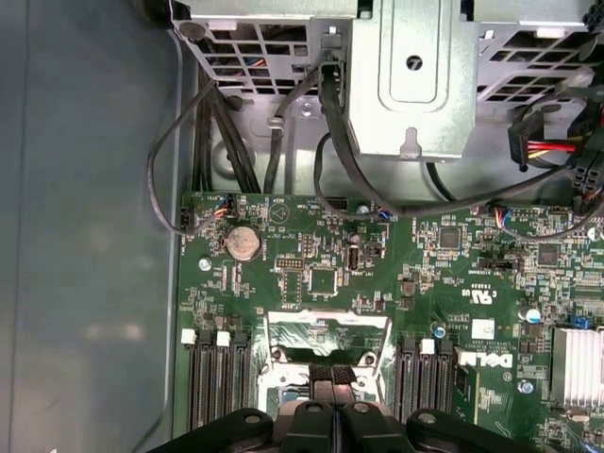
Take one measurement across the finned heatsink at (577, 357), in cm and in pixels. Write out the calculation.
Physical span ≈ 4.5 cm
Edge pixels: (577, 329), (577, 407)
Span in pixels = 407 - 329 = 78 px
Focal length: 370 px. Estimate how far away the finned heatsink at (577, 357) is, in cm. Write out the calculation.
Distance from the camera = focal length × physical span / span in pixels = 370 × 4.5 / 78 = 21.3 cm
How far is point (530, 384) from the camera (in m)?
0.22
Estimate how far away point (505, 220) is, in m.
0.22
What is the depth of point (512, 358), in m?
0.22
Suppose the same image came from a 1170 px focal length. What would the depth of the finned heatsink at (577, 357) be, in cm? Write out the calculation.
Distance from the camera = focal length × physical span / span in pixels = 1170 × 4.5 / 78 = 67.5 cm
